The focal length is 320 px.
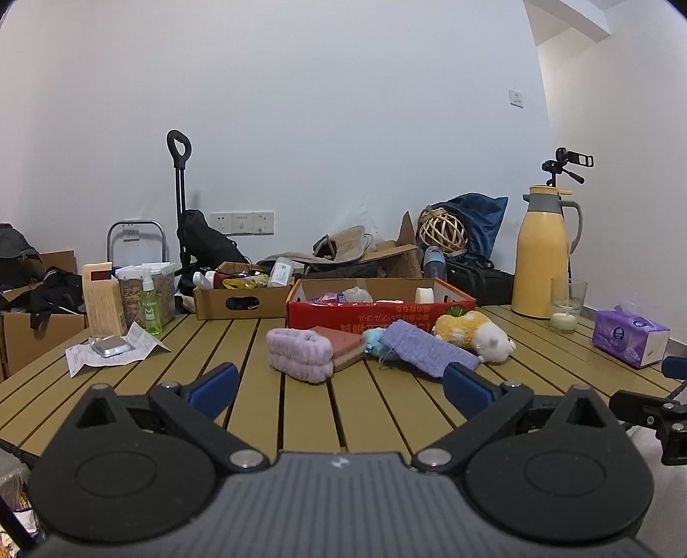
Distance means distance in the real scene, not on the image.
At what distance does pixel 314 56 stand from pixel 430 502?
4.807 ft

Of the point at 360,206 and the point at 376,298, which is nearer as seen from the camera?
the point at 376,298

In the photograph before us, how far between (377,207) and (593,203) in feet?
6.03

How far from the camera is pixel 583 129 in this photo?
1.76 meters

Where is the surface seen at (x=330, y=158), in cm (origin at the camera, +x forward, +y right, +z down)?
(120.1, -4.4, -50.9)

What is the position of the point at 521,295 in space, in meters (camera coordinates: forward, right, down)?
(0.671, 0.423, 0.022)

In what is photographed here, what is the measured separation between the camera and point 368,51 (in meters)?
1.12

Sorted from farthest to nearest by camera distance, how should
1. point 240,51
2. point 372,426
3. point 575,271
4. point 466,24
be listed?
point 575,271 → point 466,24 → point 240,51 → point 372,426

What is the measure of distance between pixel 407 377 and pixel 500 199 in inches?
39.42

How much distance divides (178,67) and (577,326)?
5.490 ft

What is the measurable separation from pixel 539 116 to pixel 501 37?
0.48 metres

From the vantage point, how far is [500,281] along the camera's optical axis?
0.81 m

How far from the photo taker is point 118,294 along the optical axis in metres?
0.52

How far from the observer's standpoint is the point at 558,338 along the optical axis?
51.9 cm

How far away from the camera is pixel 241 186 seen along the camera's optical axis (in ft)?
3.86

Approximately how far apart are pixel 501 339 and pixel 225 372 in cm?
42.3

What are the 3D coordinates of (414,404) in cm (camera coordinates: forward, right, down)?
(34.6, 8.4, 13.5)

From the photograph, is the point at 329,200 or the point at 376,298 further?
the point at 329,200

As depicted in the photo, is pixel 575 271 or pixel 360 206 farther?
pixel 575 271

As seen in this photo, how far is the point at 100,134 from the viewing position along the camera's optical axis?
3.308 feet

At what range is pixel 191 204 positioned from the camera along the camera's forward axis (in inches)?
45.67

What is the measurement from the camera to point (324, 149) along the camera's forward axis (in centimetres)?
119.0

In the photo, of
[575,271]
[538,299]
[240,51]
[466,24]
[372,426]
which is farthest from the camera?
[575,271]
